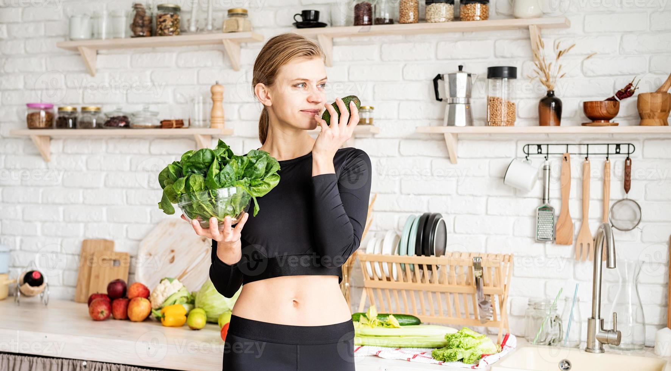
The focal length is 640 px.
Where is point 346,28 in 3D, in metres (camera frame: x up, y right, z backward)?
(0.62, 0.04, -2.52)

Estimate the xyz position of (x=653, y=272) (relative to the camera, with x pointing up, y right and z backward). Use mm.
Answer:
(-311, 1143, -2316)

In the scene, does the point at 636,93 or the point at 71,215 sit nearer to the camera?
the point at 636,93

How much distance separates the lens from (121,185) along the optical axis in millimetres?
2988

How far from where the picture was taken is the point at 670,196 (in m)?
2.30

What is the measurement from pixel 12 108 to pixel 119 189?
691 mm

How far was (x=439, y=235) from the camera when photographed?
2.43m

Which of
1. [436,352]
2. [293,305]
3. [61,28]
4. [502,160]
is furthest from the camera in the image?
[61,28]

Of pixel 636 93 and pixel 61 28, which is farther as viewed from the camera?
pixel 61 28

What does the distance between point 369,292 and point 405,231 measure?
29 centimetres

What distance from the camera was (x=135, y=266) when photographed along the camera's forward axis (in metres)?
2.95

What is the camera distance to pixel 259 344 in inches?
59.0

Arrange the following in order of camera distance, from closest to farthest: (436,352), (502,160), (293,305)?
(293,305) → (436,352) → (502,160)

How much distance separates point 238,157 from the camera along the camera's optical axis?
1.41 meters

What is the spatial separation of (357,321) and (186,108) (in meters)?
1.27

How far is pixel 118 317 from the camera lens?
2582 mm

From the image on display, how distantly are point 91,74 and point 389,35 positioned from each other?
1411 mm

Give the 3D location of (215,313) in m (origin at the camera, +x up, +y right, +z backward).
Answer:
(-0.49, -0.46, -2.49)

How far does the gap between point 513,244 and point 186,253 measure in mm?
1397

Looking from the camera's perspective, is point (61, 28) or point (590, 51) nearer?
point (590, 51)

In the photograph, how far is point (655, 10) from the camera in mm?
2303

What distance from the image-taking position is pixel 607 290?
235 centimetres

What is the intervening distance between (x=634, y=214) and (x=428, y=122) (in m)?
0.83
